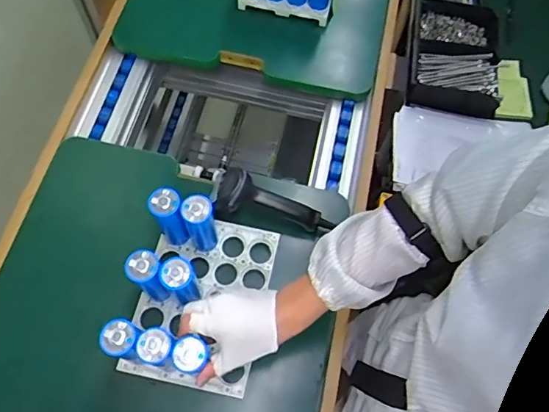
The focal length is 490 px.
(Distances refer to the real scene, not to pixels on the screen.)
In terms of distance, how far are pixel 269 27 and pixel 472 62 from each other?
389 millimetres

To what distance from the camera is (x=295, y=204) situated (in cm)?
74.7

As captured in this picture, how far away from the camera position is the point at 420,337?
482mm

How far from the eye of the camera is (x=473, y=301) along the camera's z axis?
41.6 centimetres

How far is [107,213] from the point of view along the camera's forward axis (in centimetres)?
80.8

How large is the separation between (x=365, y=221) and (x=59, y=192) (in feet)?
1.70

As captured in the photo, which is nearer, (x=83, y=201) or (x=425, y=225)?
(x=425, y=225)

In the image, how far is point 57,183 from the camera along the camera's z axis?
81.2 centimetres

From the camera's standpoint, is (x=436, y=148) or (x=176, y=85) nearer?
(x=436, y=148)

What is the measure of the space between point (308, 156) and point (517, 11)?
2.074ft

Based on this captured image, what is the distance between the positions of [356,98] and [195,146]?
24.90 inches

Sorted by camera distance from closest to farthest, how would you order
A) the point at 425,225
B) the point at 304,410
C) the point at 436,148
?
the point at 425,225 < the point at 304,410 < the point at 436,148

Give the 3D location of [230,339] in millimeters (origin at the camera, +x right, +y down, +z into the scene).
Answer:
(-50, 152, 568)

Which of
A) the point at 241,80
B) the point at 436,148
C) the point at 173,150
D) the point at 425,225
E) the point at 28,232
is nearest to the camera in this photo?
the point at 425,225

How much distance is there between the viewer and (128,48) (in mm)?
941

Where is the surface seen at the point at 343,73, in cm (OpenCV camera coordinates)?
(13.1, -25.2, 91.7)

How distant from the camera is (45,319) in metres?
0.77

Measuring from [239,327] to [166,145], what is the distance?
852 mm

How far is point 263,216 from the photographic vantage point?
0.76m

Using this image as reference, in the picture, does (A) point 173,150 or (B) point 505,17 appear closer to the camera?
(B) point 505,17

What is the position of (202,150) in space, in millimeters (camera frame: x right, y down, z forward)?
(-206, -161, 1410)

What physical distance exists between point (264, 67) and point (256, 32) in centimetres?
8.3

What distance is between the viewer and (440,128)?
2.940ft
